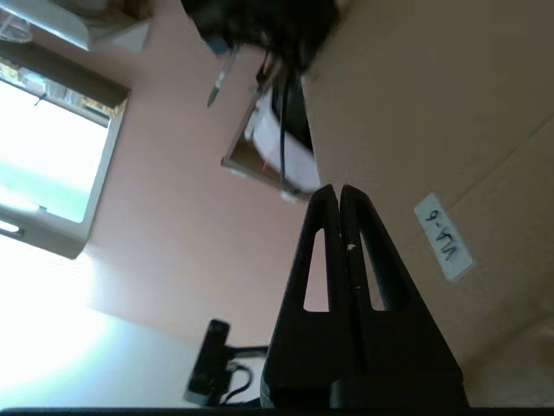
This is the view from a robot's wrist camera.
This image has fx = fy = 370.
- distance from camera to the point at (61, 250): 5.6 feet
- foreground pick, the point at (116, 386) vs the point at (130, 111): the point at (130, 111)
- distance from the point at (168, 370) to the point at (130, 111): 4.6 feet
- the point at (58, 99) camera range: 4.5 feet
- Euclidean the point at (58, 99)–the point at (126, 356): 4.4 feet
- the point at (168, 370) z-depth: 6.8 feet
